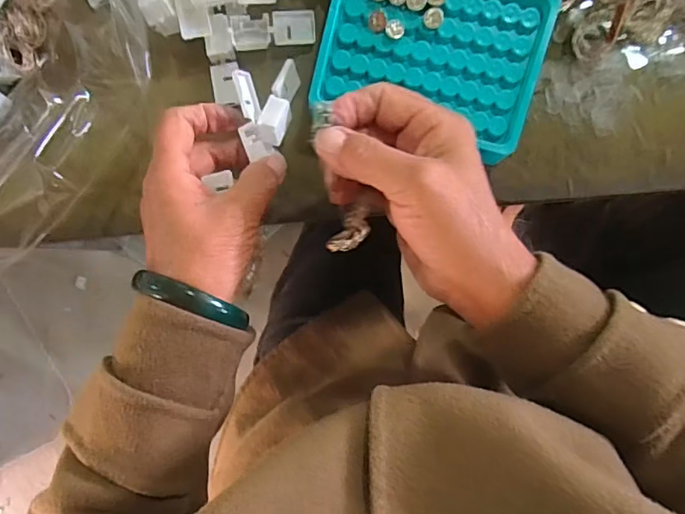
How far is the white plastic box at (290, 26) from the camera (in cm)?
32.5
